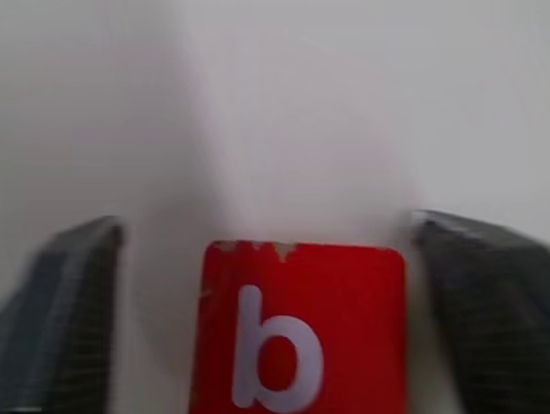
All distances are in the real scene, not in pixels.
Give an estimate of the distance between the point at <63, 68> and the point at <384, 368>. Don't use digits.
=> nine centimetres
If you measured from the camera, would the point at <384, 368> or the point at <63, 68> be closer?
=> the point at <384, 368>
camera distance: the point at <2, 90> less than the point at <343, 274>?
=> no
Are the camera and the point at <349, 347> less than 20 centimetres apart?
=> yes
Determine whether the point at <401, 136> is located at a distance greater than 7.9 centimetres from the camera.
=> yes
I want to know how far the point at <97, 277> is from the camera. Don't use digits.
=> eight centimetres
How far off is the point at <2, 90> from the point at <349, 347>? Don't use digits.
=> nine centimetres
